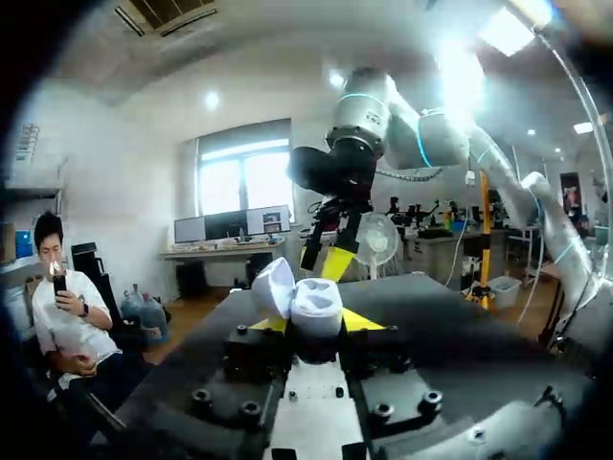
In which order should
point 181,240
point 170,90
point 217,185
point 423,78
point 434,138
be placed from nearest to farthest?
point 434,138
point 170,90
point 423,78
point 181,240
point 217,185

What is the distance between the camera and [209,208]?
2900 millimetres

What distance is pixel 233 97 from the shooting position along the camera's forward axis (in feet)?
6.53

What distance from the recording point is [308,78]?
6.262 ft

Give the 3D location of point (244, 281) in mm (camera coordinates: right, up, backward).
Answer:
(-1050, -697, -2821)

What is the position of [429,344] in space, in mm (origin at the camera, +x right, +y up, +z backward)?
(198, -191, -271)

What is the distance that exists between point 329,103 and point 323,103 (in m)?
0.10

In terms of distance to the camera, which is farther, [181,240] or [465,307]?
[181,240]

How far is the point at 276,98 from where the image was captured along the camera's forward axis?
7.237ft

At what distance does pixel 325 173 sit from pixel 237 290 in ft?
1.93

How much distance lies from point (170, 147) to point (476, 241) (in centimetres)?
411.1

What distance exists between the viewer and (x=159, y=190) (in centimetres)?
220.3

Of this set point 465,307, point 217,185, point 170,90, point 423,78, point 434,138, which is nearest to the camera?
point 434,138

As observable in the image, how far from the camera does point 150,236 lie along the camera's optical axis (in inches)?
79.43

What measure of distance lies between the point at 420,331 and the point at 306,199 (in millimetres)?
2586

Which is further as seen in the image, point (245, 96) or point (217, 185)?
point (217, 185)

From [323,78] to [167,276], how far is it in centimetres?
335.1

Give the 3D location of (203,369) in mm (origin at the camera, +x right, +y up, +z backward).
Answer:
(-191, -231, -248)

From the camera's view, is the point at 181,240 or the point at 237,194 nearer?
the point at 181,240

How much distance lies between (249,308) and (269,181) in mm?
2591

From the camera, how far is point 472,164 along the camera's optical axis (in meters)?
2.55

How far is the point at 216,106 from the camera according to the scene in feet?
6.83

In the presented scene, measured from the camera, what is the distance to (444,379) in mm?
181
